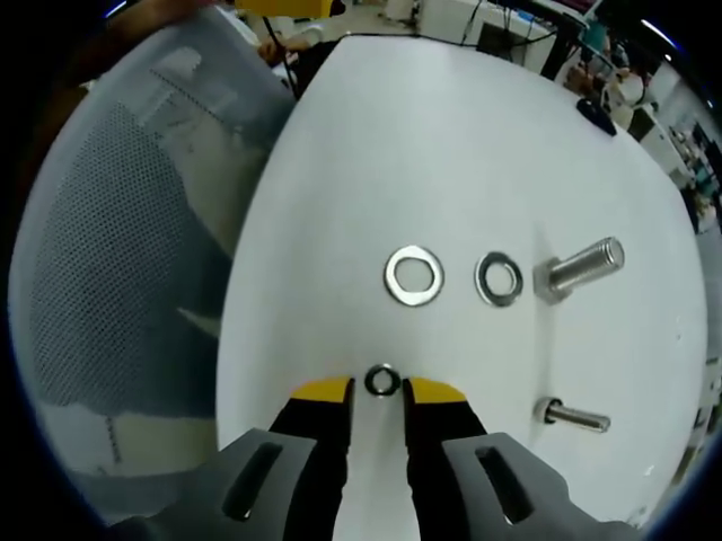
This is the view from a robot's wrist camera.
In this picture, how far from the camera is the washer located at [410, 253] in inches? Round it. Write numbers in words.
Five inches.
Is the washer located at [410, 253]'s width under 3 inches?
Yes.
